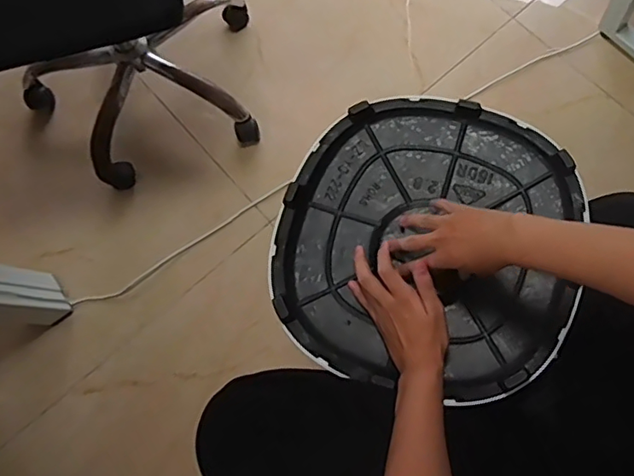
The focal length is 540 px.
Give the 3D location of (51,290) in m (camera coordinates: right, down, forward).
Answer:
(-0.550, 0.105, 1.290)

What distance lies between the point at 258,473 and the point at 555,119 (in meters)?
1.089

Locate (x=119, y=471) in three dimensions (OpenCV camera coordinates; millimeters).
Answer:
(-372, 451, 1182)

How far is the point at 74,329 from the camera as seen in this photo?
132.4cm

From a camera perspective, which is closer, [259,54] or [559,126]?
[559,126]

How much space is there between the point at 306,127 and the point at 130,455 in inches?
31.87

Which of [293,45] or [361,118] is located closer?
[361,118]

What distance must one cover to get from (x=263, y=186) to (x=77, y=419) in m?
0.616

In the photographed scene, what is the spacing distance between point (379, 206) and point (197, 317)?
0.689m

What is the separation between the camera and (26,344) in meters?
1.300

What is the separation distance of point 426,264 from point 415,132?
223 mm

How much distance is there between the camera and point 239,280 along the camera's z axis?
1288 millimetres

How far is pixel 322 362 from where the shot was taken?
0.668 m

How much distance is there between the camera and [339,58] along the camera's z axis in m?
1.442

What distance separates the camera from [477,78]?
1362 millimetres

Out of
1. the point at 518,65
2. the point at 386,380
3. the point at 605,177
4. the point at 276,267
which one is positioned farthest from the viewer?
the point at 518,65

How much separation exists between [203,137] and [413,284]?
0.917 meters

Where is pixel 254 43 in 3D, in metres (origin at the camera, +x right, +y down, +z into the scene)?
(-0.156, -0.518, 1.445)

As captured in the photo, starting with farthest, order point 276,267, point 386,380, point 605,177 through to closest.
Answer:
1. point 605,177
2. point 276,267
3. point 386,380

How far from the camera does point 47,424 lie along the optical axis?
1.260 meters

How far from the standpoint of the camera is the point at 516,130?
2.331 feet

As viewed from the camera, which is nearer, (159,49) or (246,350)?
(246,350)

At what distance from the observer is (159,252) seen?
1354 mm
